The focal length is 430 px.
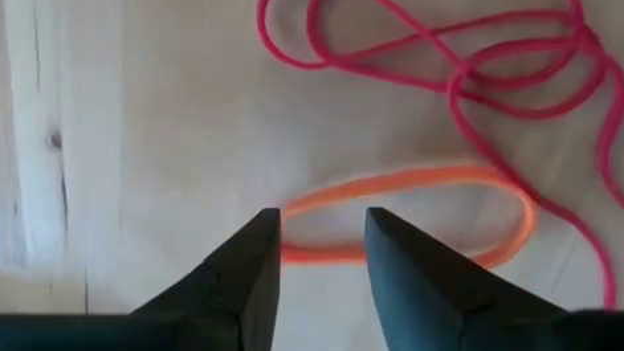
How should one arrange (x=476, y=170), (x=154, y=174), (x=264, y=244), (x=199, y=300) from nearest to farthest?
(x=199, y=300) < (x=264, y=244) < (x=476, y=170) < (x=154, y=174)

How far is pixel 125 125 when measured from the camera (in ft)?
0.439

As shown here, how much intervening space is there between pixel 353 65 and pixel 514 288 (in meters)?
0.064

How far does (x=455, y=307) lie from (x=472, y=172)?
5.7cm

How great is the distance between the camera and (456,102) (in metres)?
0.107

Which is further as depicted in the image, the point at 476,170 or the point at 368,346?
the point at 368,346

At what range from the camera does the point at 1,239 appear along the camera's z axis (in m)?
0.170

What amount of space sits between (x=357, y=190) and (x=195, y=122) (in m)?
0.052

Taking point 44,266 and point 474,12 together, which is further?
point 44,266

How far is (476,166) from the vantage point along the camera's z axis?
114 millimetres

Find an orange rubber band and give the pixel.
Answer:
(417, 207)

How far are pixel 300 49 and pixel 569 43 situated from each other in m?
0.062

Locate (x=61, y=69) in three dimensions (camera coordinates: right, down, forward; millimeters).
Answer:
(-80, -34, 131)

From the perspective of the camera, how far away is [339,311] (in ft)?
0.474

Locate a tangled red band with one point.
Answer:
(447, 39)

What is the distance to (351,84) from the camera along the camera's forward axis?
4.40 inches

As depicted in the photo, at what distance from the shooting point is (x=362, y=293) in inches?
5.48

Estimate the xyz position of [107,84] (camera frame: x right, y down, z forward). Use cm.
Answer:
(-6.4, -2.9, 12.9)

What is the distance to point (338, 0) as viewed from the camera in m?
0.104
